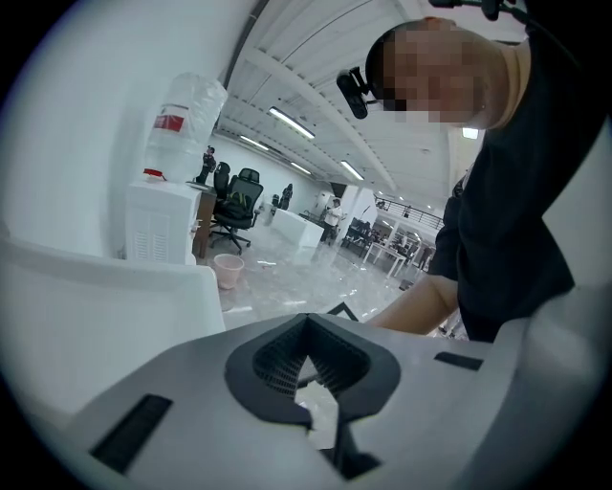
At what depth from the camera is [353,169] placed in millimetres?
4156

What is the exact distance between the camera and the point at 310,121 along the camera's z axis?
2.827 meters

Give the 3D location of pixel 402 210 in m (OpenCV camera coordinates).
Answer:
(3.573, -1.302, 4.673)

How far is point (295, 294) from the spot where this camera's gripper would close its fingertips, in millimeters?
1628

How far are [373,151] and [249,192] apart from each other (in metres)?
3.176

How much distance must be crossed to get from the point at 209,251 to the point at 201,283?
171.3 cm

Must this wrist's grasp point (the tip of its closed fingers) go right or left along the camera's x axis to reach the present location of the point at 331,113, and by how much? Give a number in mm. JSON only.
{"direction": "right", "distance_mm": 480}

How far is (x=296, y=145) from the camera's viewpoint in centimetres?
462.1

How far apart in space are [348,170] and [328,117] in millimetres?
3114

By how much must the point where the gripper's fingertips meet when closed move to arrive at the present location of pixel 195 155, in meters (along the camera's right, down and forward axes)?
(-0.450, -0.414, 0.328)

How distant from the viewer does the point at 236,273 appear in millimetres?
1213

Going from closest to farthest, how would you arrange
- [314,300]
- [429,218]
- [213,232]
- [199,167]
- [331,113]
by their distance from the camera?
[199,167] → [314,300] → [213,232] → [331,113] → [429,218]

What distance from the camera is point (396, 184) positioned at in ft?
13.904

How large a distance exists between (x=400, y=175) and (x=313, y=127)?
2.809 m

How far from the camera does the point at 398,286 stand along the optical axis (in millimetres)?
3537

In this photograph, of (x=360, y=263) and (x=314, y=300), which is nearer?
(x=314, y=300)

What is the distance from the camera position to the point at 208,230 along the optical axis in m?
1.326

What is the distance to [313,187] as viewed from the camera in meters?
5.548

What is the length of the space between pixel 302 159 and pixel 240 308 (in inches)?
224.94

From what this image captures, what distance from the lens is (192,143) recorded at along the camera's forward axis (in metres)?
0.398

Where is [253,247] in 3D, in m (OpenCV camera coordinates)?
(-0.873, 0.038, 2.343)

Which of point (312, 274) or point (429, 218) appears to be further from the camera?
point (429, 218)

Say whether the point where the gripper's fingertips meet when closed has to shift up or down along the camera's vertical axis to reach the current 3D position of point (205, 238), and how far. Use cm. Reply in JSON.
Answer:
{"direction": "up", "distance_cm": 12.0}

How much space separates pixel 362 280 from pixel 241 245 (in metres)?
2.512

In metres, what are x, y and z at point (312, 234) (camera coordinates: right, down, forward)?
(0.174, -0.270, 3.792)

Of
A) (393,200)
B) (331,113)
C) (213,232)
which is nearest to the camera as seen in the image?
(213,232)

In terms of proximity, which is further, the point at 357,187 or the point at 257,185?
the point at 357,187
